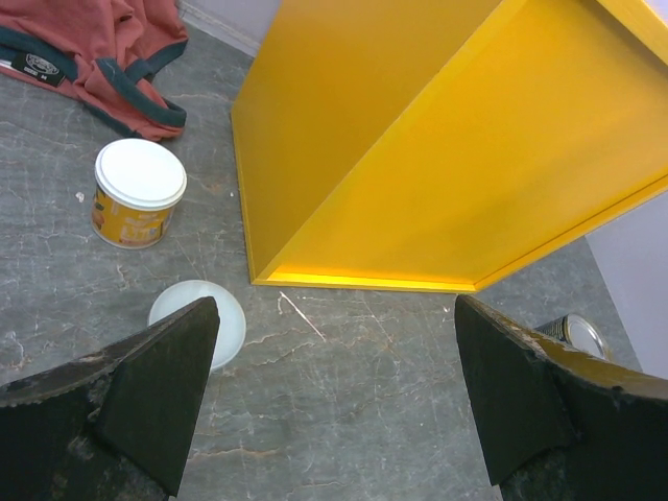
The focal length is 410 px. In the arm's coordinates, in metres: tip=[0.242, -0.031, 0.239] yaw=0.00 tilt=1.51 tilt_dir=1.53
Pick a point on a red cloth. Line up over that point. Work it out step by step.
Red cloth: pixel (94, 52)
Spot straight below the gripper: (181, 425)
Offset right in the picture: about -0.158 m
Offset up in the picture: about 0.307 m
Picture right, in the arm's axes = (cos(yaw), sin(yaw)) = (cos(0.00), sin(0.00)) = (1.000, 0.000)
Picture up, in the arm's axes = (-sin(yaw), cos(yaw)) = (0.000, 1.000)
Move = offset right * picture right + offset up * picture up = -0.158 * (1.000, 0.000) + 0.307 * (0.000, 1.000) = (-0.158, 0.307) m
Goal = tip + move = (0.242, -0.031) + (-0.158, 0.307) = (0.084, 0.276) m
Length of the move = sqrt((-0.158)^2 + 0.307^2) = 0.345 m
Lined up to begin with (within 0.02 m)? 0.345 >= 0.02, so no
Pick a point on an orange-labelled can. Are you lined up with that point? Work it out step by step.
Orange-labelled can: pixel (139, 193)
Spot straight below the gripper: (181, 425)
Offset right in the picture: about -0.079 m
Offset up in the picture: about 0.145 m
Picture right, in the arm's axes = (cos(yaw), sin(yaw)) = (cos(0.00), sin(0.00)) = (1.000, 0.000)
Picture up, in the arm's axes = (-sin(yaw), cos(yaw)) = (0.000, 1.000)
Move = offset right * picture right + offset up * picture up = -0.079 * (1.000, 0.000) + 0.145 * (0.000, 1.000) = (-0.079, 0.145) m
Goal = tip + move = (0.242, -0.031) + (-0.079, 0.145) = (0.163, 0.114) m
Length of the move = sqrt((-0.079)^2 + 0.145^2) = 0.165 m
Lined up (within 0.02 m)? 0.165 >= 0.02, so no
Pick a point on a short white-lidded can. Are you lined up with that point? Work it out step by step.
Short white-lidded can: pixel (229, 323)
Spot straight below the gripper: (181, 425)
Offset right in the picture: about 0.006 m
Offset up in the picture: about 0.060 m
Picture right, in the arm's axes = (cos(yaw), sin(yaw)) = (cos(0.00), sin(0.00)) = (1.000, 0.000)
Picture up, in the arm's axes = (-sin(yaw), cos(yaw)) = (0.000, 1.000)
Move = offset right * picture right + offset up * picture up = 0.006 * (1.000, 0.000) + 0.060 * (0.000, 1.000) = (0.006, 0.060) m
Goal = tip + move = (0.242, -0.031) + (0.006, 0.060) = (0.248, 0.029) m
Length of the move = sqrt(0.006^2 + 0.060^2) = 0.060 m
Lined up (within 0.02 m)? 0.060 >= 0.02, so no
